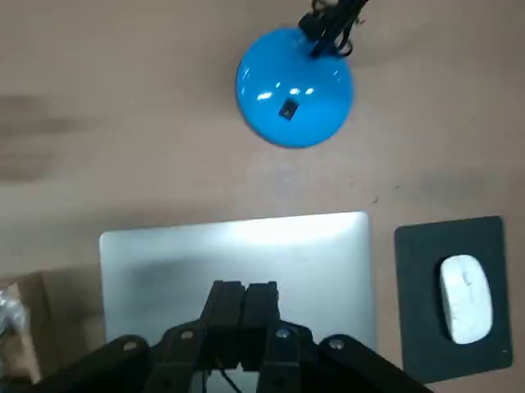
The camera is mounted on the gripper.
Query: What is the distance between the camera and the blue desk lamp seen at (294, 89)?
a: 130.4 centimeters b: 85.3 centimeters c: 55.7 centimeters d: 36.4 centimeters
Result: d
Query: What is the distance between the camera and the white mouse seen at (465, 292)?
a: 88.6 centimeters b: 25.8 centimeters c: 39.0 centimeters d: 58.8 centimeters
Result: c
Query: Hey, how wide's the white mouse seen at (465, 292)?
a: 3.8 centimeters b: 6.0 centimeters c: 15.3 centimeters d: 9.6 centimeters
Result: b
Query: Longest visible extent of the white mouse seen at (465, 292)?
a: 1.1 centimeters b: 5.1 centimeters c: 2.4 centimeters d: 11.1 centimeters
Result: d
